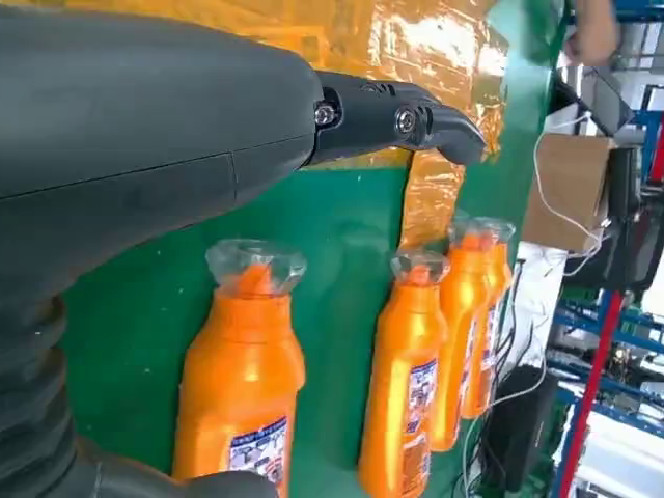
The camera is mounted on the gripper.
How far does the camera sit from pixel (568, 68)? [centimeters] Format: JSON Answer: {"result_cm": 70.9}
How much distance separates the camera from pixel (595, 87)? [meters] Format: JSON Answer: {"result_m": 0.714}
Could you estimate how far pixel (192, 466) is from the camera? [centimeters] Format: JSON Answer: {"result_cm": 28.2}
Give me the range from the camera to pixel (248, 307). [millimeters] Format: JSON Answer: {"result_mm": 274}
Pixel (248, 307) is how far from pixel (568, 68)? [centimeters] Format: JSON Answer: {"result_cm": 70.6}
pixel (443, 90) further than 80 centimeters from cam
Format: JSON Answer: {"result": false}
